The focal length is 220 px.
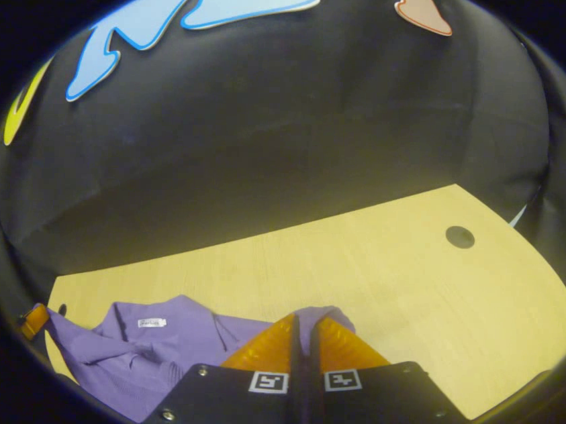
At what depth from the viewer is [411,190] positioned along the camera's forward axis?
34.7cm

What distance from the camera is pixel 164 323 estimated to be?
8.91 inches

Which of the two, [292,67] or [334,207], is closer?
[292,67]

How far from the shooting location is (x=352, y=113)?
0.782ft

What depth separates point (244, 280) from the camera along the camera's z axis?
0.901 ft

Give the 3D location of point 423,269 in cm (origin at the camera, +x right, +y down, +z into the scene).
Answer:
(17.5, 8.1, 22.0)

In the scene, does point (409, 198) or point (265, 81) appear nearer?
point (265, 81)

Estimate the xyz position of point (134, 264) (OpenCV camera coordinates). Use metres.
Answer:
(-0.299, 0.112, 0.344)

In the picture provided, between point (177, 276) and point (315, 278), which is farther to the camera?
point (177, 276)

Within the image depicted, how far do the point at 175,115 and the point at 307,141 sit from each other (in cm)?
16.6

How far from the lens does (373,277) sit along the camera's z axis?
231mm

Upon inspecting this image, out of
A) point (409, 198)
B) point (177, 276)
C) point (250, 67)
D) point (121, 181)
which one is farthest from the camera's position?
point (409, 198)

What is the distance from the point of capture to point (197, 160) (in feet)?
0.816

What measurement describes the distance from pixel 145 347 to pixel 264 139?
13.86 inches

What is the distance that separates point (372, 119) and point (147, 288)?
45.1 centimetres

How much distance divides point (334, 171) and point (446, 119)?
0.238 metres

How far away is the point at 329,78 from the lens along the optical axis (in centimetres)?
20.4

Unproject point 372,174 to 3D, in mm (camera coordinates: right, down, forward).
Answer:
(137, -68, 307)

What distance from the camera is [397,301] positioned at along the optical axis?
0.638 ft

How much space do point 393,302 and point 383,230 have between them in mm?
133

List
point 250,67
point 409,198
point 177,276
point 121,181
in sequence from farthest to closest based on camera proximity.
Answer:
point 409,198 > point 177,276 > point 121,181 > point 250,67

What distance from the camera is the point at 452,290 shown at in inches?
7.13

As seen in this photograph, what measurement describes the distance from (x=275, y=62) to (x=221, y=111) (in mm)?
88
